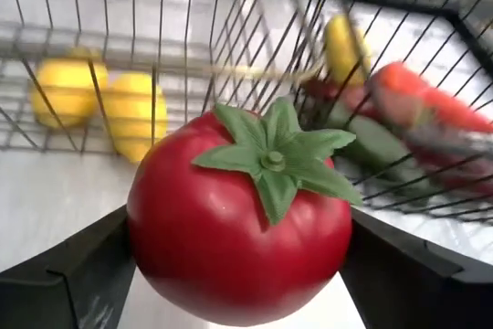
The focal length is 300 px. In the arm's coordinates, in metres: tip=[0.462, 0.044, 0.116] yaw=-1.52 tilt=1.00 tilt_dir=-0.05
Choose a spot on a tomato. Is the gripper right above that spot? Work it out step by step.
Tomato: pixel (240, 215)
Spot straight below the gripper: (234, 218)
Gap right in the picture: about -0.008 m (measured parallel to the ground, though from here the point appears right of the landing spot)
Gap up in the picture: about -0.016 m
Picture right, in the arm's axes = (cos(yaw), sin(yaw)) = (cos(-1.52), sin(-1.52)) = (0.051, -0.999)
Picture up, in the arm's axes = (-sin(yaw), cos(yaw)) = (0.999, 0.051)
Move = gap right * picture right + gap up * picture up = -0.008 * (0.051, -0.999) + (-0.016) * (0.999, 0.051) = (-0.016, 0.007) m
New position = tip + move = (0.462, 0.044) + (-0.016, 0.007) = (0.446, 0.051) m
Length of the move = sqrt((-0.016)^2 + 0.007^2) = 0.017 m
Lined up (within 0.02 m)? 0.017 < 0.02, so yes
